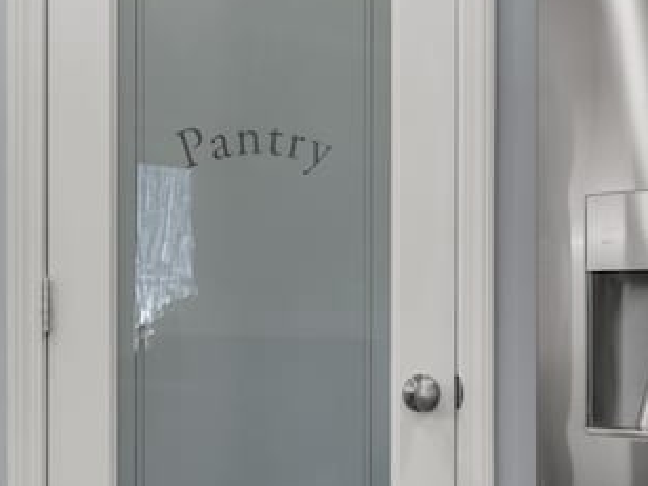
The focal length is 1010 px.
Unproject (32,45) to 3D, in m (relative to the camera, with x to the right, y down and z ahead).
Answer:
(-0.55, -0.38, 1.91)

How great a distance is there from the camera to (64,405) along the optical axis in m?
1.84

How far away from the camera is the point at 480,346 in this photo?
1.62 m

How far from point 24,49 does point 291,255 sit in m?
0.66

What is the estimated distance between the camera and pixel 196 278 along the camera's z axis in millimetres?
1808

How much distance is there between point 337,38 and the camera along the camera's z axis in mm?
1766

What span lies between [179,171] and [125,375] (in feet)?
1.27

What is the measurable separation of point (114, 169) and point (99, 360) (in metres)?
0.36

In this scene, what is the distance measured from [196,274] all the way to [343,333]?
0.29m

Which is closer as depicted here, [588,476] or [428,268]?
[588,476]

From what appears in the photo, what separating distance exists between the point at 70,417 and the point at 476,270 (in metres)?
0.79

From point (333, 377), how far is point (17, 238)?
0.66m

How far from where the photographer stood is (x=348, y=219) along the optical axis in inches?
68.3

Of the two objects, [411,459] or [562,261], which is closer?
[562,261]

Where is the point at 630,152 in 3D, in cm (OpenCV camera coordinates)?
(39, -11, 133)

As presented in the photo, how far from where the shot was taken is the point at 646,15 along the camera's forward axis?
4.39ft

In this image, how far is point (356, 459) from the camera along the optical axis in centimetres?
170

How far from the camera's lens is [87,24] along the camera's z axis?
1882 millimetres

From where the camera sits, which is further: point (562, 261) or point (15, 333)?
point (15, 333)

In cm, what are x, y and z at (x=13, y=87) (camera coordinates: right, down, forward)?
(-59, -30, 190)

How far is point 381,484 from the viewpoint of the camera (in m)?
1.68
